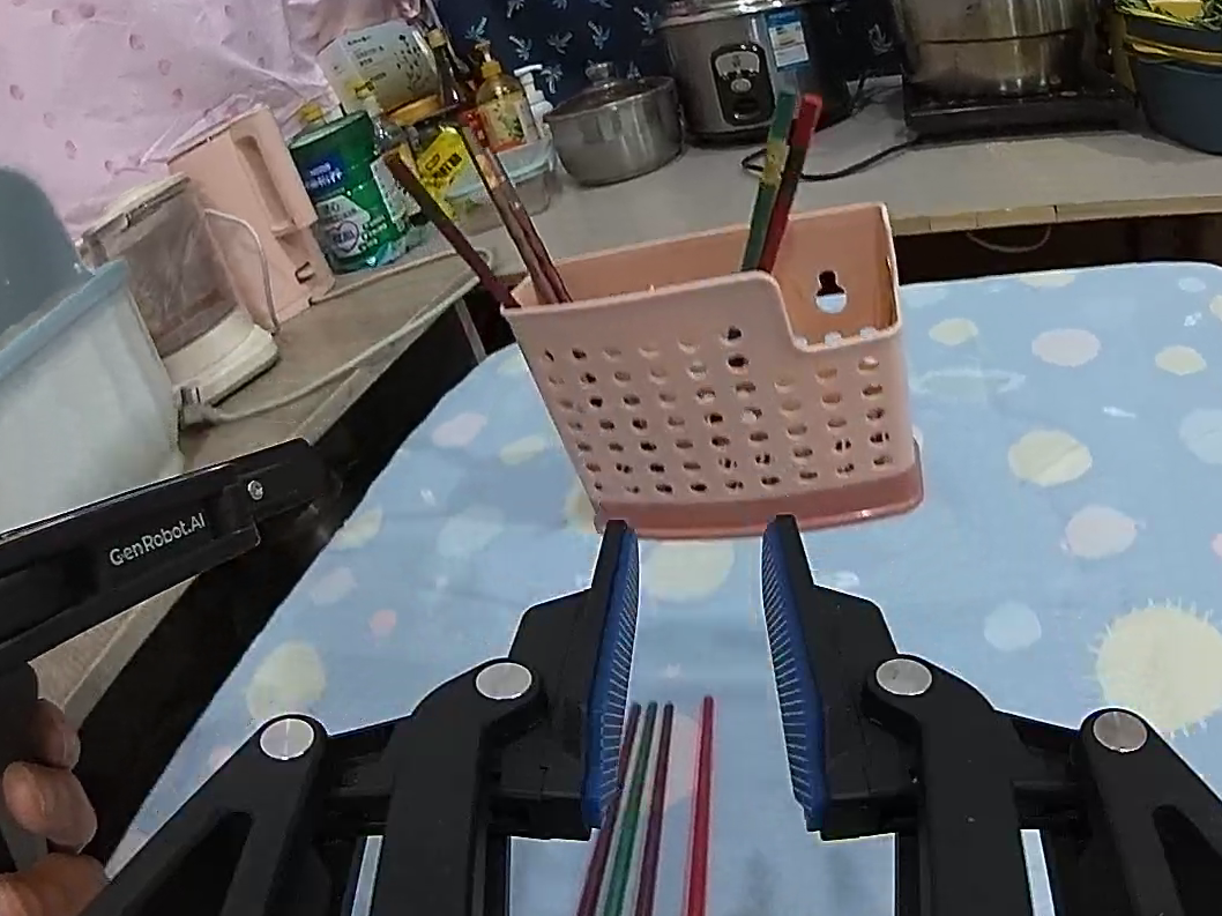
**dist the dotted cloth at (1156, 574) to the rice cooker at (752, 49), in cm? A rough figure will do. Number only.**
77

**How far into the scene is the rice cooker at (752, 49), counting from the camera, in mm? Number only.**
840

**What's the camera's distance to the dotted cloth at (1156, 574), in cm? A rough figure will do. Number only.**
26

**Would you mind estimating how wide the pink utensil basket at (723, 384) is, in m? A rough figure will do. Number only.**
0.18

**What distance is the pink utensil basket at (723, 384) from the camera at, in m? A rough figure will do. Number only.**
0.33

